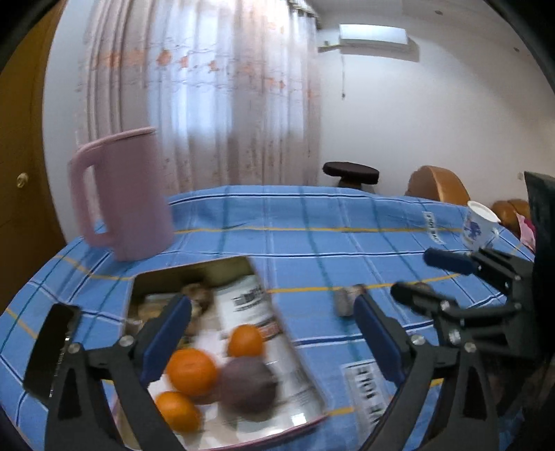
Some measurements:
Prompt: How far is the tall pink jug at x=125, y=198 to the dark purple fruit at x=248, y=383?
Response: 30.3 cm

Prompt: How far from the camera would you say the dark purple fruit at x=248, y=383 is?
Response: 11.7 cm

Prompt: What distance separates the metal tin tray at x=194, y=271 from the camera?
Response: 24.1 cm

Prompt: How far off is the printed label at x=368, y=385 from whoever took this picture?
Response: 14.4 cm

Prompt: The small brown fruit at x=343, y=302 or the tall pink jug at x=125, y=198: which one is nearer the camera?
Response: the small brown fruit

